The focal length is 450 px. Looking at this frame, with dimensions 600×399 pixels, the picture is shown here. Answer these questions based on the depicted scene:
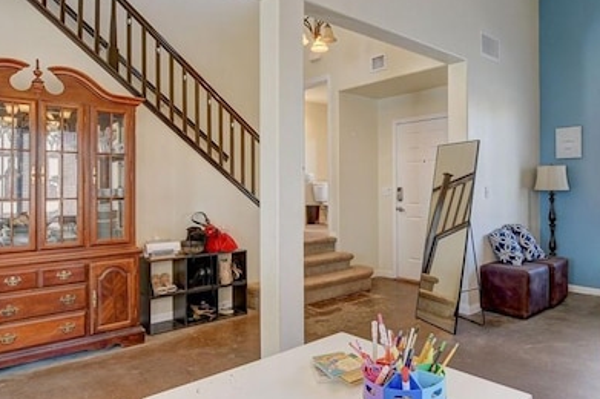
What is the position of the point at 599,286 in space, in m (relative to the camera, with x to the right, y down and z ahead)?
(3.43, 1.00, 4.81)

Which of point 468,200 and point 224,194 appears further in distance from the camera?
point 224,194

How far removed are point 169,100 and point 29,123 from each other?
5.09 ft

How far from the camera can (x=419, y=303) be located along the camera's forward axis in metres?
4.36

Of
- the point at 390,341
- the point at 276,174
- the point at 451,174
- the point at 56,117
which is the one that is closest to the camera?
the point at 390,341

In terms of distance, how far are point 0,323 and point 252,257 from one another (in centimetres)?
231

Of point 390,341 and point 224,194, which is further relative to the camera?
point 224,194

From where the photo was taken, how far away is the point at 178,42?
5.13 m

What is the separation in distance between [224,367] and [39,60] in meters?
2.84

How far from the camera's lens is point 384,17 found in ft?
11.2

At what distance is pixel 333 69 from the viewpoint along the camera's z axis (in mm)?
6102

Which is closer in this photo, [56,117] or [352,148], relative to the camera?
[56,117]

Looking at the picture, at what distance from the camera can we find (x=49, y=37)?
397 cm

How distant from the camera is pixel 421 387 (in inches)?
50.1

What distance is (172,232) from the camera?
4595 mm

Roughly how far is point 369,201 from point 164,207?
2.87 m

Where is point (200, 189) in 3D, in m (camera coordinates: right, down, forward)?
(-0.98, -0.11, 4.75)

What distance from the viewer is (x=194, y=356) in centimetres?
357

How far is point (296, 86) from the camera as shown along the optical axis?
2.82 metres

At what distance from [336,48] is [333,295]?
325 centimetres

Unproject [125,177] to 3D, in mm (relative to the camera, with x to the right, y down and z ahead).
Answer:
(-1406, -190, 3933)

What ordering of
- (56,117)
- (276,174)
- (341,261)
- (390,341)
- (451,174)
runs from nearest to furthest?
(390,341) → (276,174) → (56,117) → (451,174) → (341,261)

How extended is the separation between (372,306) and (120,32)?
12.6 ft
